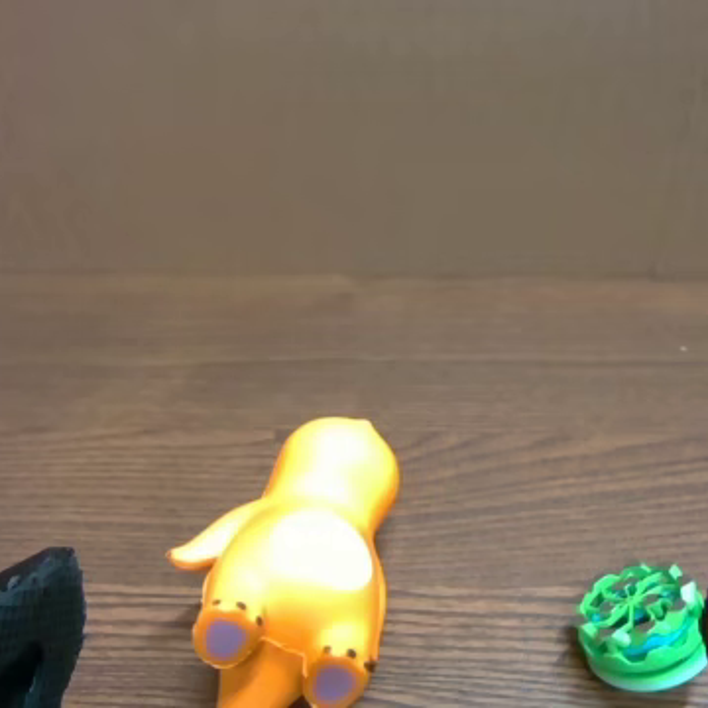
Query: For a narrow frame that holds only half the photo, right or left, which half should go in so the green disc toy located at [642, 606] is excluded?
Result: left
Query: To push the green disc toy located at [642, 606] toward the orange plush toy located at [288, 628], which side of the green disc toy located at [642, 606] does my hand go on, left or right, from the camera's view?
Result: right
